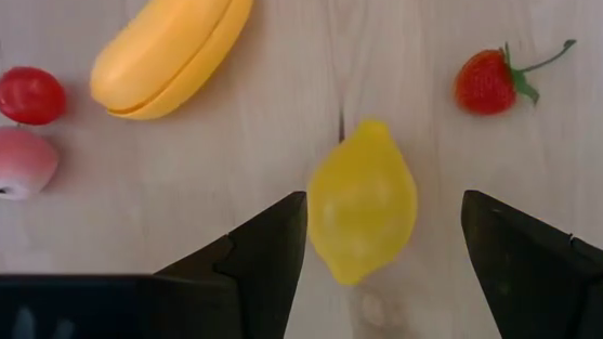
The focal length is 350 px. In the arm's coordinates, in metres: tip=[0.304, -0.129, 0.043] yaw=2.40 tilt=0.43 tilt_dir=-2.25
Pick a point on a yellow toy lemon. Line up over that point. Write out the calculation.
Yellow toy lemon: pixel (361, 200)
Going straight down, the gripper lands at: (375, 206)
Gap right in the picture ≈ -0.004 m
Gap up in the picture ≈ 0.002 m
Picture right, in the arm's axes = (cos(yaw), sin(yaw)) = (cos(2.40), sin(2.40)) = (-0.737, 0.675)
Picture up, in the arm's axes = (-sin(yaw), cos(yaw)) = (-0.675, -0.737)
Move = gap right × picture right + gap up × picture up = -0.004 × (-0.737, 0.675) + 0.002 × (-0.675, -0.737) = (0.002, -0.004) m
Goal = tip + move = (0.304, -0.129) + (0.002, -0.004) = (0.306, -0.133) m
Distance to move = √(0.002² + (-0.004)²) = 0.004 m
Lined up before moving (within 0.02 m)? 0.004 < 0.02, so yes
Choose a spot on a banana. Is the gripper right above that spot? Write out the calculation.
Banana: pixel (173, 30)
Going straight down, the gripper lands at: (375, 206)
Gap right in the picture ≈ -0.075 m
Gap up in the picture ≈ 0.066 m
Picture right, in the arm's axes = (cos(yaw), sin(yaw)) = (cos(2.40), sin(2.40)) = (-0.737, 0.675)
Picture up, in the arm's axes = (-sin(yaw), cos(yaw)) = (-0.675, -0.737)
Move = gap right × picture right + gap up × picture up = -0.075 × (-0.737, 0.675) + 0.066 × (-0.675, -0.737) = (0.011, -0.099) m
Goal = tip + move = (0.304, -0.129) + (0.011, -0.099) = (0.315, -0.228) m
Distance to move = √(0.011² + (-0.099)²) = 0.100 m
Lined up (within 0.02 m)? 0.100 ≥ 0.02, so no
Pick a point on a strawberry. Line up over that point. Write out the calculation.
Strawberry: pixel (487, 81)
Going straight down, the gripper lands at: (375, 206)
Gap right in the picture ≈ 0.047 m
Gap up in the picture ≈ 0.047 m
Picture right, in the arm's axes = (cos(yaw), sin(yaw)) = (cos(2.40), sin(2.40)) = (-0.737, 0.675)
Picture up, in the arm's axes = (-sin(yaw), cos(yaw)) = (-0.675, -0.737)
Move = gap right × picture right + gap up × picture up = 0.047 × (-0.737, 0.675) + 0.047 × (-0.675, -0.737) = (-0.066, -0.003) m
Goal = tip + move = (0.304, -0.129) + (-0.066, -0.003) = (0.238, -0.132) m
Distance to move = √((-0.066)² + (-0.003)²) = 0.066 m
Lined up before moving (within 0.02 m)? 0.066 ≥ 0.02, so no
